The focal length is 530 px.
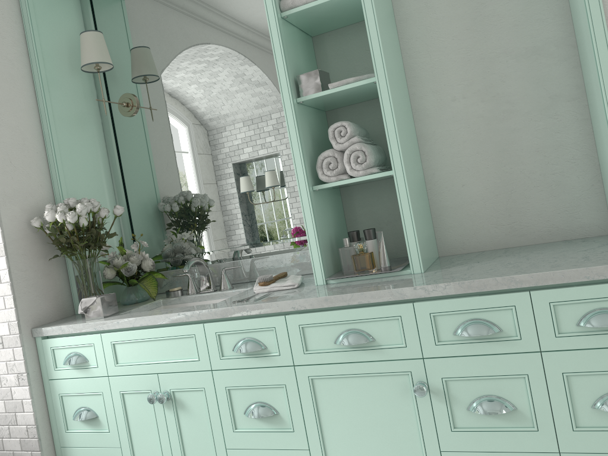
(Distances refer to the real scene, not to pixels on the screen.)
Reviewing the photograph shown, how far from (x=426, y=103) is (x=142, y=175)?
5.84 feet

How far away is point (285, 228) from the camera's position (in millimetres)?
2936

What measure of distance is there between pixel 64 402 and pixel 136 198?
1.24 meters

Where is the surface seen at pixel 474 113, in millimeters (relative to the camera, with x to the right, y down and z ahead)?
(816, -442, 2523)

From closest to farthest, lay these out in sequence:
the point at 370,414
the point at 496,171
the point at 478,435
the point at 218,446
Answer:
the point at 478,435 → the point at 370,414 → the point at 218,446 → the point at 496,171

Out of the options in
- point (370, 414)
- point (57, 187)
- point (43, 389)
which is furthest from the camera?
point (57, 187)

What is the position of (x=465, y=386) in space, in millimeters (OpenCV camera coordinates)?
(586, 658, 1914)

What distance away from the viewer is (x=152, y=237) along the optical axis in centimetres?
329

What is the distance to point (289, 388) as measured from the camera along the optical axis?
2.18m

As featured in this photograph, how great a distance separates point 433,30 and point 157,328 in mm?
1939

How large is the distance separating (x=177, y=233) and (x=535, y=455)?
2.22 m

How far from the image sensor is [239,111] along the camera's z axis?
118 inches

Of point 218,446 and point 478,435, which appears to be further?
point 218,446

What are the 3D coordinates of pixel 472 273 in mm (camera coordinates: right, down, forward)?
(642, 257, 2001)

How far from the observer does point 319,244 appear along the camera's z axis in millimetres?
2402

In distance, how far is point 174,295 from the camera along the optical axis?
2968 mm

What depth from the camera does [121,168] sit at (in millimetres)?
3351

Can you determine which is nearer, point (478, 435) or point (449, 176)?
point (478, 435)

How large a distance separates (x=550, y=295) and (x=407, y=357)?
1.83 ft

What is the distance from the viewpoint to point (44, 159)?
9.81 feet

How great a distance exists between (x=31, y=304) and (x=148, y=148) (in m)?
1.11

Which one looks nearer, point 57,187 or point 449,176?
point 449,176

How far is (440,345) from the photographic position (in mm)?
1934
